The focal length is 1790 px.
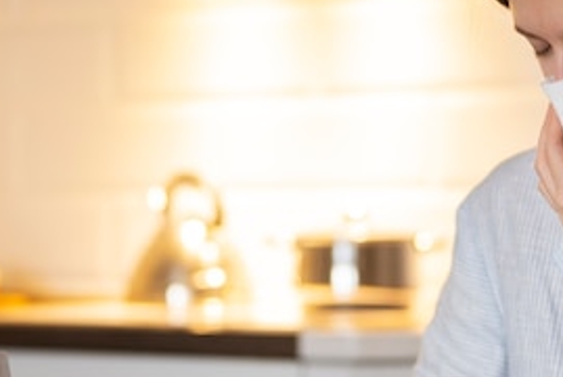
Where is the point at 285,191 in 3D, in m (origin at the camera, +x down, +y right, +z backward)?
(0.01, 0.01, -3.47)

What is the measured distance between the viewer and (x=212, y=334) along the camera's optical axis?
276cm

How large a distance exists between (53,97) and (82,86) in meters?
0.07

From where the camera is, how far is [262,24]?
3508mm

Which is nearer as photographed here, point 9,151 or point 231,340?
point 231,340

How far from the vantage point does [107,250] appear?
364 cm

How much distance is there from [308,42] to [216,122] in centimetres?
25

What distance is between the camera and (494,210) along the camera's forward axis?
1.84 metres

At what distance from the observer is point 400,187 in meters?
3.34

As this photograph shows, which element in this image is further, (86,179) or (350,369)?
(86,179)

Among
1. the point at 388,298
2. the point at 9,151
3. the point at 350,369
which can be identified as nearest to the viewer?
the point at 350,369

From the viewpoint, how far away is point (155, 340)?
2.80 metres

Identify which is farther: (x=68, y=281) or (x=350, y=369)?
(x=68, y=281)

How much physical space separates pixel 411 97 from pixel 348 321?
2.05ft

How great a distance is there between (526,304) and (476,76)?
5.03ft

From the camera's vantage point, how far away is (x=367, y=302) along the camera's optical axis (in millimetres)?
3135

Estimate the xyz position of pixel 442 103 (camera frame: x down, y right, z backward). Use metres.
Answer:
(-0.16, 0.30, -3.30)

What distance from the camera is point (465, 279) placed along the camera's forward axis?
1841 mm

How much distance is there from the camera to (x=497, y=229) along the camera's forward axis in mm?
1831

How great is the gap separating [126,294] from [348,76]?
1.94ft

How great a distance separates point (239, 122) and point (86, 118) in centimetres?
35

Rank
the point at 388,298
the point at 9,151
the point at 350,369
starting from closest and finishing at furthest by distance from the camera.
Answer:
the point at 350,369, the point at 388,298, the point at 9,151

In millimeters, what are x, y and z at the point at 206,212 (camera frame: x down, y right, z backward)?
(47, -146, -3466)
